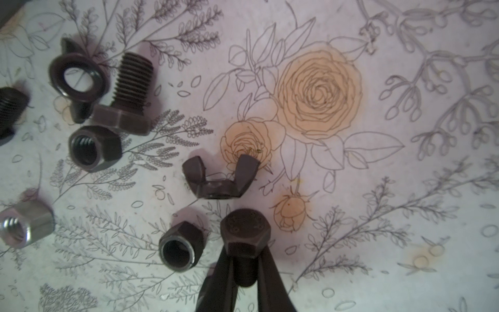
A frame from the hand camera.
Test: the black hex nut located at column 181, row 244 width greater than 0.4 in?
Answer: yes
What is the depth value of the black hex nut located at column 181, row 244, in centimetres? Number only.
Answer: 9.5
